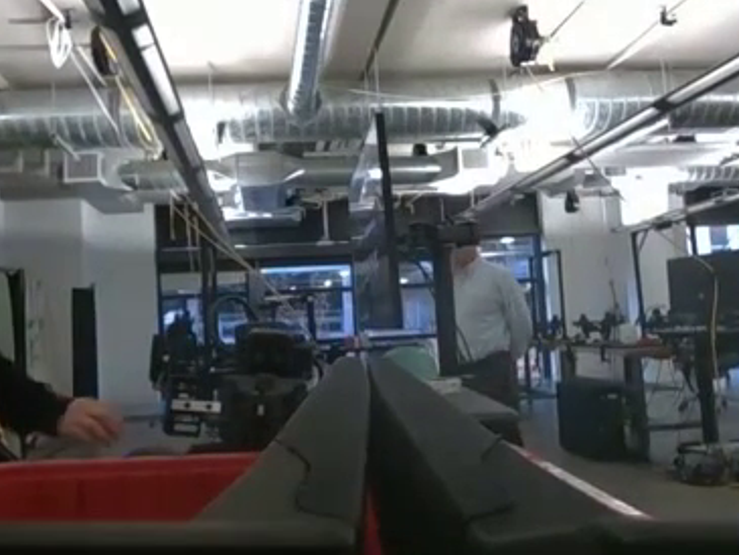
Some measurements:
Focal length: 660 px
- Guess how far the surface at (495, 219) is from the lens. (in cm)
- 511.6 cm or so.
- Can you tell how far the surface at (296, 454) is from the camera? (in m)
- Roughly 0.071 m from the viewpoint.
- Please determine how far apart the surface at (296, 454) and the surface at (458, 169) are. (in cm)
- ~511.2 cm
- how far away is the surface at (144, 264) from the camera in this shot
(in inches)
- Roughly 188.4 in.
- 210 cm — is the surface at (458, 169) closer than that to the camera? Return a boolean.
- False
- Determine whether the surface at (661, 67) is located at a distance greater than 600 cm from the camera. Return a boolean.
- False
